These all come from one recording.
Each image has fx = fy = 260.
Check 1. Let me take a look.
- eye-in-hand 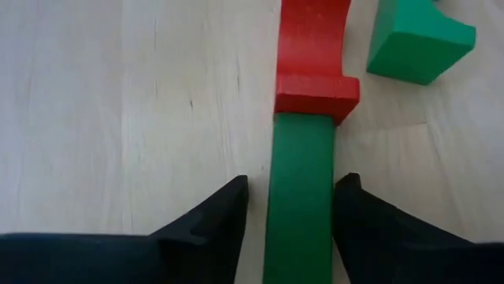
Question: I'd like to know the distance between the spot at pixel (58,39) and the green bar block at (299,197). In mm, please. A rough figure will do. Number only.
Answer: 135

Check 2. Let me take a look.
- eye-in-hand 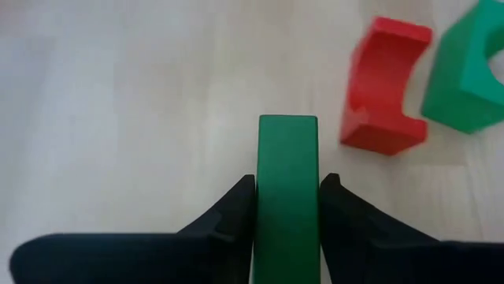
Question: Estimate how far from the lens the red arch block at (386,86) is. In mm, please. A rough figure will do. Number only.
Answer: 135

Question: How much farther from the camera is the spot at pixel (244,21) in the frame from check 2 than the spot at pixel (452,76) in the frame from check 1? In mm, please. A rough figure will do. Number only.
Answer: 48

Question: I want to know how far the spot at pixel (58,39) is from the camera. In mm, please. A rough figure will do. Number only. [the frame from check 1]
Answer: 123

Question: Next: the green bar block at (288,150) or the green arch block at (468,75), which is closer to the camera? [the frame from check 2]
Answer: green bar block

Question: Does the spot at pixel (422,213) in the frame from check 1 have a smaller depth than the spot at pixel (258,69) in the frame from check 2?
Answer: Yes

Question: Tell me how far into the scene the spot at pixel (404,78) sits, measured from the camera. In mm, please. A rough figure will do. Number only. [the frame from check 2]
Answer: 137

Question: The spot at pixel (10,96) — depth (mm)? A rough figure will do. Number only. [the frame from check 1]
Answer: 116

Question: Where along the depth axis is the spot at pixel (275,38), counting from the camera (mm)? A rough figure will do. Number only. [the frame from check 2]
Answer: 158

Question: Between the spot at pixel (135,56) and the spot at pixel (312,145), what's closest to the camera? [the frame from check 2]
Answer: spot at pixel (312,145)

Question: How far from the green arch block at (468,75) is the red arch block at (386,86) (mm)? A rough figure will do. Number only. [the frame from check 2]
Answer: 35

